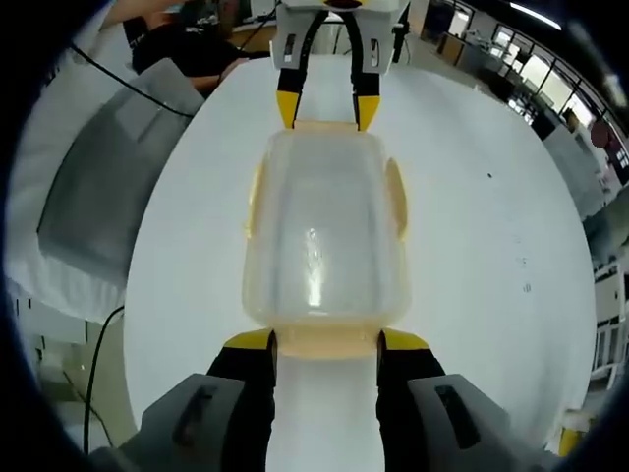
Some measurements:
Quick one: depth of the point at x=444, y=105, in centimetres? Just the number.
36.9
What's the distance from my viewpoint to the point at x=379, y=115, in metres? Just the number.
0.322
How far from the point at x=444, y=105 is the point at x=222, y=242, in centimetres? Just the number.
55.5
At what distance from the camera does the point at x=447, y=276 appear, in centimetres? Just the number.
21.2
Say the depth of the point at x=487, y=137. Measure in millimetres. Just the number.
337
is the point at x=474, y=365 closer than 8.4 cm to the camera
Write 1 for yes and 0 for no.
0
